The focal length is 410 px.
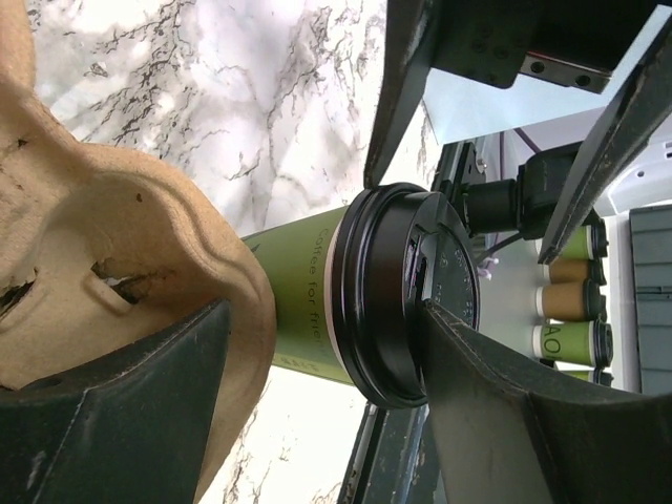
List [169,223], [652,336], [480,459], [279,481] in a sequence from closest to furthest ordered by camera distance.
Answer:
[480,459] < [169,223] < [279,481] < [652,336]

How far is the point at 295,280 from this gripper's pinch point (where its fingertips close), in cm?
1.4

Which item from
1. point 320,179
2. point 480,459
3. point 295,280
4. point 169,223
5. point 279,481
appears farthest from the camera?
point 320,179

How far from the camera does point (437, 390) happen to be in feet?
0.394

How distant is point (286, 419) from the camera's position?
25.4 centimetres

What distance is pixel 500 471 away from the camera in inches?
2.92

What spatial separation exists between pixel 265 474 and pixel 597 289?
0.778 m

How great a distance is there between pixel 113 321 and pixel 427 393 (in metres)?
0.114

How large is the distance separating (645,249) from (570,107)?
7.842 ft

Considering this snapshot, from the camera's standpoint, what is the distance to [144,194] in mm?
122

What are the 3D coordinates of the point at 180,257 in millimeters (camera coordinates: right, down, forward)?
(-53, 0, 137)

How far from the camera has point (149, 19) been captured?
0.647 ft

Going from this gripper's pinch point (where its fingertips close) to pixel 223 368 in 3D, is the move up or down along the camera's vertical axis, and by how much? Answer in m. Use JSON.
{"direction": "down", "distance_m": 0.021}

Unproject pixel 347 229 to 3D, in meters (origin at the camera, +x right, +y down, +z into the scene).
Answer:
(0.003, -0.009, 0.140)

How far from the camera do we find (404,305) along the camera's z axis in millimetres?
130

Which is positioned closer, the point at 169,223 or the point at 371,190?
the point at 169,223

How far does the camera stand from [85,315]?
0.142 meters

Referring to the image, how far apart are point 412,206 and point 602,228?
2.710 feet

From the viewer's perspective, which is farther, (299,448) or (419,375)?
(299,448)

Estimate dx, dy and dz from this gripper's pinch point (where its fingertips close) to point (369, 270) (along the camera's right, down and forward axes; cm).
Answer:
(1.6, -1.4, -1.4)

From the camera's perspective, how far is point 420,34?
0.499 ft

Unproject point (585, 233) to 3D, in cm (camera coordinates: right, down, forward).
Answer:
(48.3, -4.6, 79.8)

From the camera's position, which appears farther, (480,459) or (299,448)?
(299,448)

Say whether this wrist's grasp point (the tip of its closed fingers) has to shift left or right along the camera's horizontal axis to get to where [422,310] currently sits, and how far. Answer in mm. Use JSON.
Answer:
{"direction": "right", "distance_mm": 35}

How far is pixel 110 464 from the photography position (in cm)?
7.4

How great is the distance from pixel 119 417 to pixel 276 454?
0.190 meters
